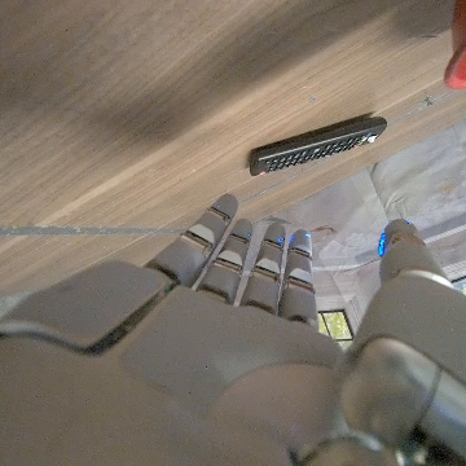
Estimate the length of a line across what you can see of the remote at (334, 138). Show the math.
Real size: about 16.9 cm
Edges: (250, 165), (386, 123)
Size in pixels = sqrt((386 - 250)^2 + (165 - 123)^2) = 142 px
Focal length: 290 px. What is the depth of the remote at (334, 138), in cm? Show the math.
Distance = focal length * real size / size in pixels = 290 * 16.9 / 142 = 34.5 cm
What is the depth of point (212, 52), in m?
0.15
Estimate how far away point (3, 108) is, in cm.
13.3
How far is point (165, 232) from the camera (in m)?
0.45
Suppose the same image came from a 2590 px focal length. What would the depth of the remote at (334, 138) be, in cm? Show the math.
Distance = focal length * real size / size in pixels = 2590 * 16.9 / 142 = 308.2 cm
